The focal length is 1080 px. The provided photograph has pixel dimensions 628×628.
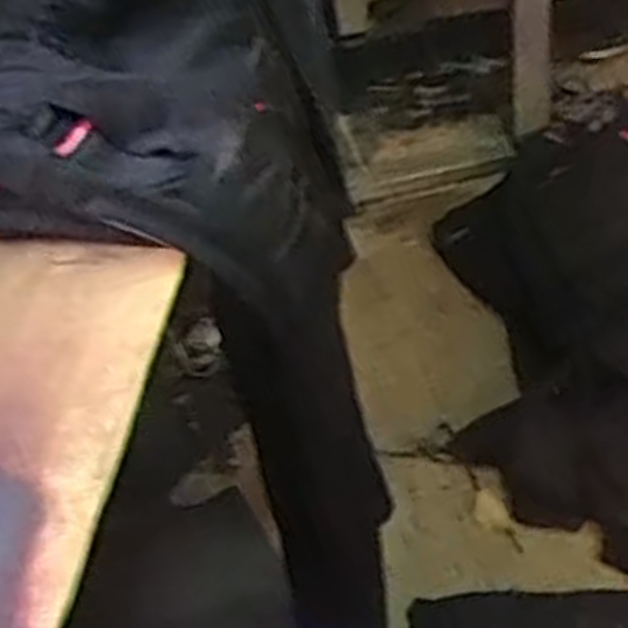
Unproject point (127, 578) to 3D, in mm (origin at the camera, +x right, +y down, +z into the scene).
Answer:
(-219, 312, 1254)

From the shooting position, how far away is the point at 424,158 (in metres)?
2.14

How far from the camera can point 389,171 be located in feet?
6.99

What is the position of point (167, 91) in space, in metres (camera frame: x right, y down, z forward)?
(-0.098, -0.148, 0.749)

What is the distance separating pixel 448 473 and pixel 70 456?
1.10 meters

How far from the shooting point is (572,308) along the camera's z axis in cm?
158.5

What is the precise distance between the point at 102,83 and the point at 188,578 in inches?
28.09

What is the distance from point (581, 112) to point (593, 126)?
0.09 m

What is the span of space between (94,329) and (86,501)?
0.13m

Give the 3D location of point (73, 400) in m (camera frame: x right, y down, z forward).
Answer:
(-0.123, 0.045, 0.556)

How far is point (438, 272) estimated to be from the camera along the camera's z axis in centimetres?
184.3

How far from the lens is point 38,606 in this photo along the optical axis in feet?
1.48

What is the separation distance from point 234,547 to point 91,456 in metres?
0.81

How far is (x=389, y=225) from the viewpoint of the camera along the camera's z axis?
2.05m

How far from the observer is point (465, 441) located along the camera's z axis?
156.3 cm

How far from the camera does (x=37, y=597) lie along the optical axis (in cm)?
45.5

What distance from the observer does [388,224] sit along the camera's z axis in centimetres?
205.3
